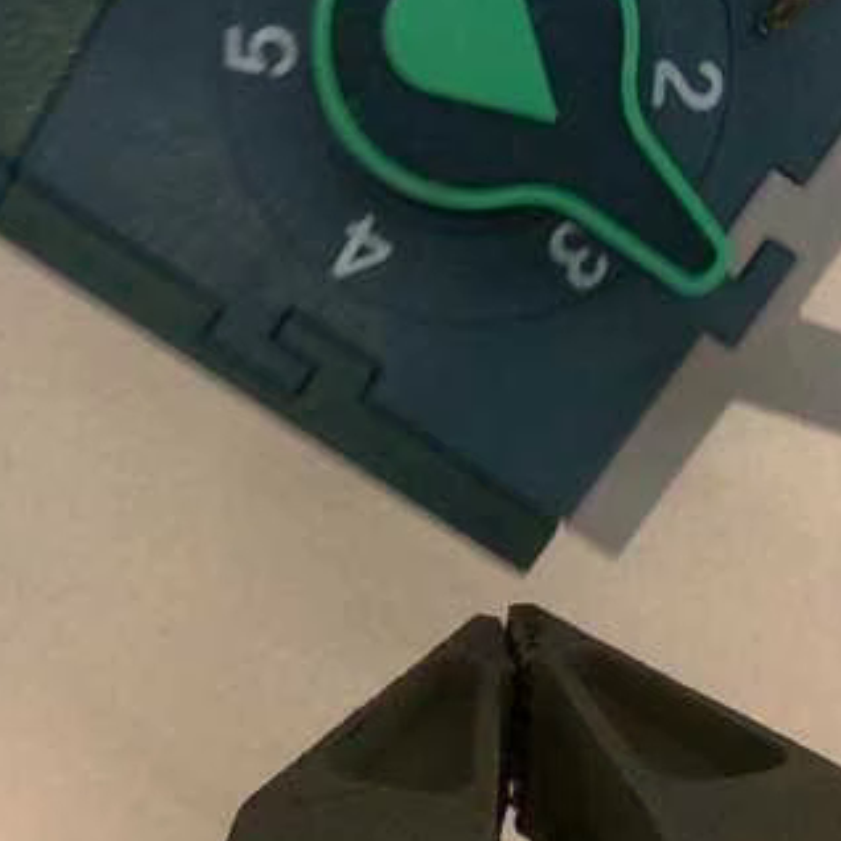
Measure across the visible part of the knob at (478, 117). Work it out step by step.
True size ~ 3.7 cm
Opposite edges: (360, 161), (635, 60)
Size in pixels = sqrt((635 - 360)**2 + (161 - 60)**2) = 293 px
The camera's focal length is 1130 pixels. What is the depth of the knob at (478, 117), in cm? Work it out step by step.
Depth = focal length * true size / size in pixels = 1130 * 3.7 / 293 = 14.3 cm
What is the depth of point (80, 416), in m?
0.264
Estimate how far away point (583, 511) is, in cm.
17.4
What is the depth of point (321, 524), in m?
0.267
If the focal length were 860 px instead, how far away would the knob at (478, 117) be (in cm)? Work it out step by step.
Depth = focal length * true size / size in pixels = 860 * 3.7 / 293 = 10.9 cm
